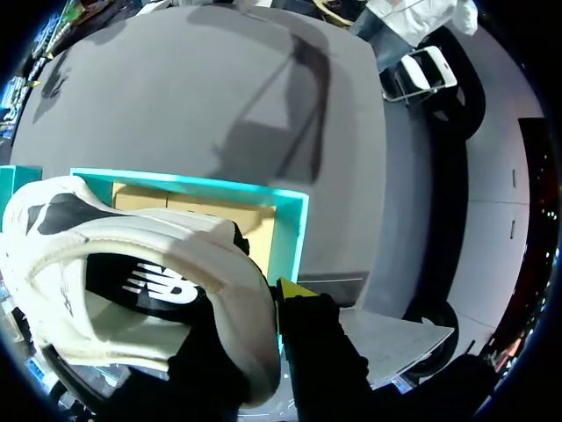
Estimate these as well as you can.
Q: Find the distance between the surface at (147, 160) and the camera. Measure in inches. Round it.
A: About 12 in
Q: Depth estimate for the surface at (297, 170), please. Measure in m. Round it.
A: About 0.37 m
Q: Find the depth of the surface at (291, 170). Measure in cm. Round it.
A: About 37 cm
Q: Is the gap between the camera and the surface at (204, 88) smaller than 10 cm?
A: No
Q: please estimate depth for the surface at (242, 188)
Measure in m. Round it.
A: About 0.21 m
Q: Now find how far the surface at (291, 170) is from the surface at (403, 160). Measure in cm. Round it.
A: About 157 cm
